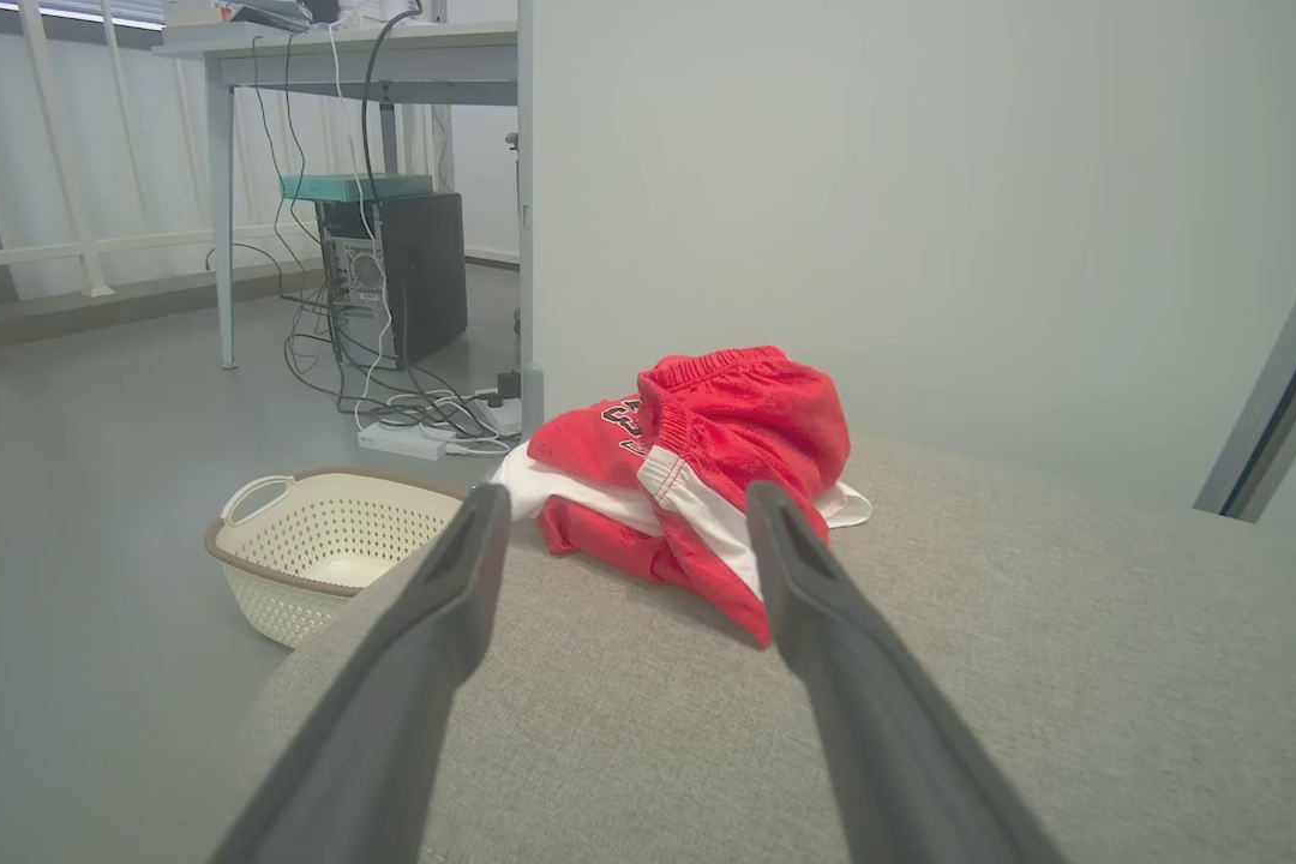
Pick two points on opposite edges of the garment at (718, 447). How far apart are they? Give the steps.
True size ≈ 15.0 cm
Endpoints: (621, 569), (789, 360)
Size in pixels = √((789 - 621)² + (569 - 360)²) = 268 px
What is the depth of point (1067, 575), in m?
0.326
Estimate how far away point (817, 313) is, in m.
0.781
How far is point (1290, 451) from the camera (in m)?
0.615
